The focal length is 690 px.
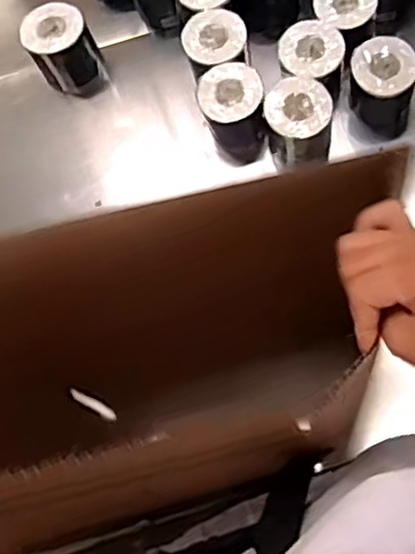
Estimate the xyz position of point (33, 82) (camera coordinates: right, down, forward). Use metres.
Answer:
(-0.279, -0.315, 1.099)

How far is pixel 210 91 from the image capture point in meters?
0.941

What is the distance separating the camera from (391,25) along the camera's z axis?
1.054 m

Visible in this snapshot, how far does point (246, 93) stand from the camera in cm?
92.7

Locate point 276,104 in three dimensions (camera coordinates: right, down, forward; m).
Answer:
(0.094, -0.237, 0.914)

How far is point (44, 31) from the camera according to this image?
3.246ft

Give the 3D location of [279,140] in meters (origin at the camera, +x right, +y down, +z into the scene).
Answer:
(0.105, -0.200, 0.981)

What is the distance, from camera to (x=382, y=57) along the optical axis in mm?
900

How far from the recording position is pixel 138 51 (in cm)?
111.4

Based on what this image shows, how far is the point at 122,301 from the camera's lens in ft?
3.009

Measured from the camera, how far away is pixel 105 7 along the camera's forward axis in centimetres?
113.3

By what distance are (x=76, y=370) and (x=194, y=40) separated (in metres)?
0.475

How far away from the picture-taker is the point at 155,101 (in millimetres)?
1093
